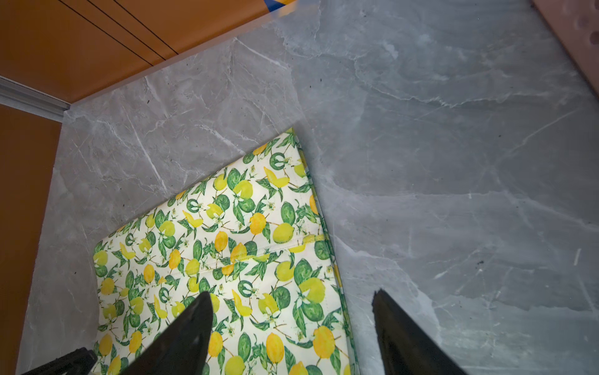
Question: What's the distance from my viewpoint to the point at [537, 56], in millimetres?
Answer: 177 millimetres.

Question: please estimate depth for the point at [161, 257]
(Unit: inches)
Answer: 11.8 inches.

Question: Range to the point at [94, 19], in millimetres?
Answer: 344 millimetres.

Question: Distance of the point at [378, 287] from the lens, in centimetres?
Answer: 19.6 centimetres.

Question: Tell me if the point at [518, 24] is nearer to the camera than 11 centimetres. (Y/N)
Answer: N.

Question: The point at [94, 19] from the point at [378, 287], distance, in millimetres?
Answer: 553 millimetres.

